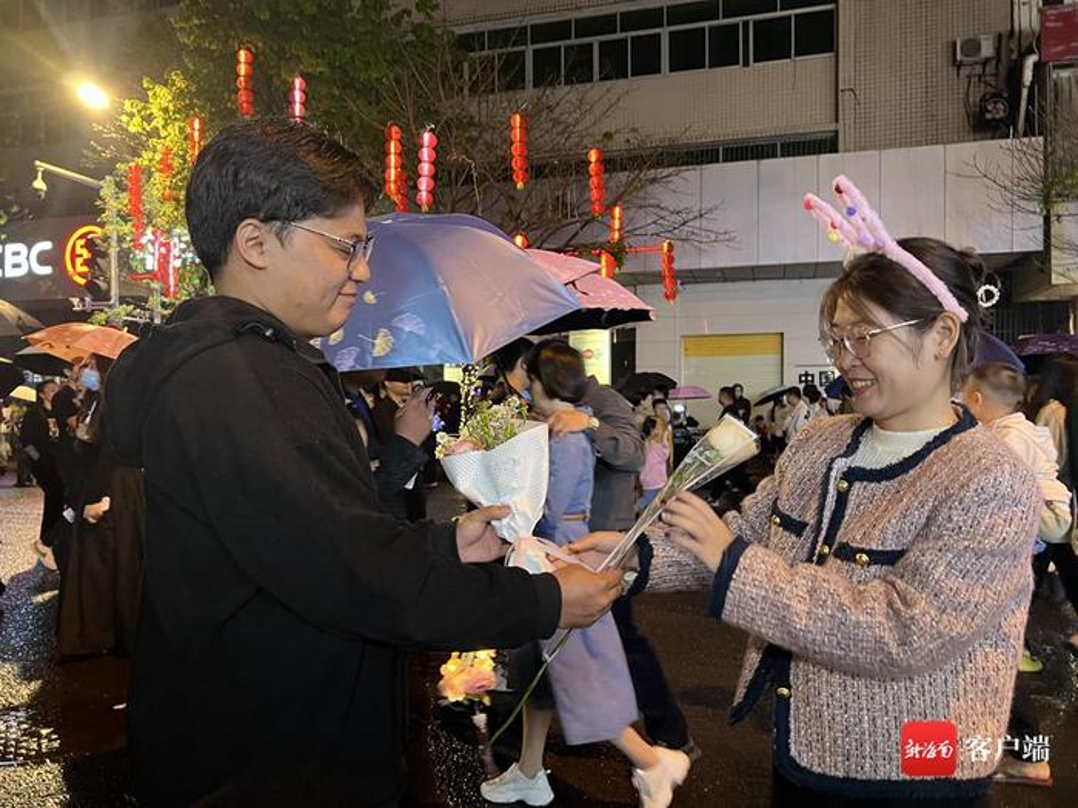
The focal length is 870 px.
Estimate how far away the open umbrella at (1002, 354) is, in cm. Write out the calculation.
Opposite edges: (974, 361), (1024, 367)
True span ≈ 31.8 cm
Apparent span = sqrt((1024 - 974)^2 + (367 - 361)^2) = 50 px
Distance = focal length * true span / apparent span = 870 * 31.8 / 50 = 553.3 cm
